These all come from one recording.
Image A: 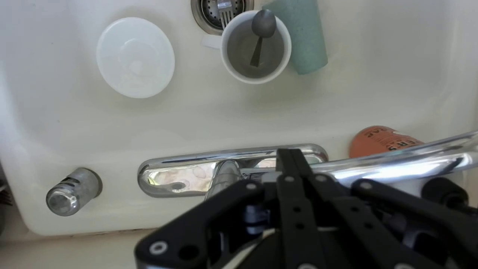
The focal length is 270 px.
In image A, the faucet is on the right.
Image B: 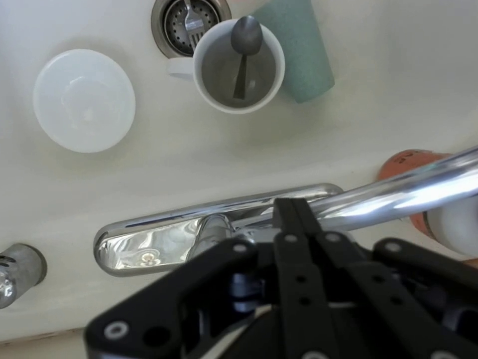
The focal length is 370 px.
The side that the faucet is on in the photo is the left.
